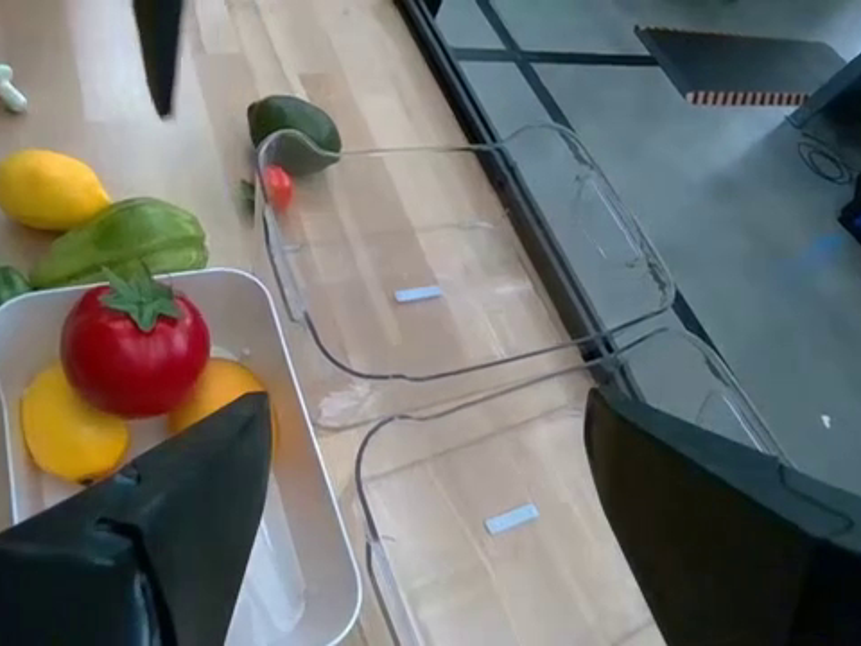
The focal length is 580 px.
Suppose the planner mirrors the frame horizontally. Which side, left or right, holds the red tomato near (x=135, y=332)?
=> right
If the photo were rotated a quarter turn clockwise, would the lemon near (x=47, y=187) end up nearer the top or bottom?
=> top
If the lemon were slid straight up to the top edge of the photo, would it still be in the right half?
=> no
